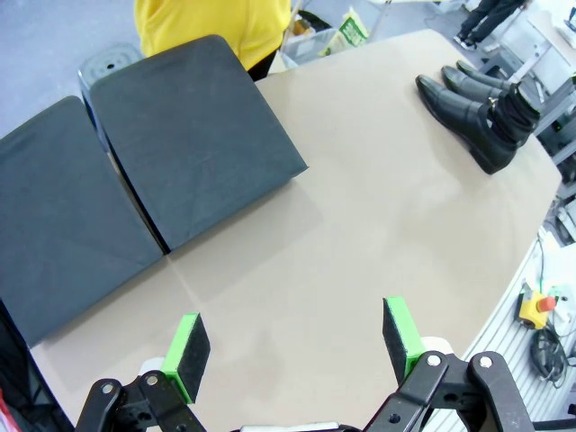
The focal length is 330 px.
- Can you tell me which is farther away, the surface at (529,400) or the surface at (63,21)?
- The surface at (63,21) sits farther back.
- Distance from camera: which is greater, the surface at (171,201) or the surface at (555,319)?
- Probably the surface at (555,319).
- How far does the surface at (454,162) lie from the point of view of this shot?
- It's 0.604 m away.
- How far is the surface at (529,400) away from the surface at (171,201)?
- ~0.924 m
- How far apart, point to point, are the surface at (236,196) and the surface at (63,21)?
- Around 2.378 m, point to point.
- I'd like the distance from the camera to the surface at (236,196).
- Approximately 0.403 m.
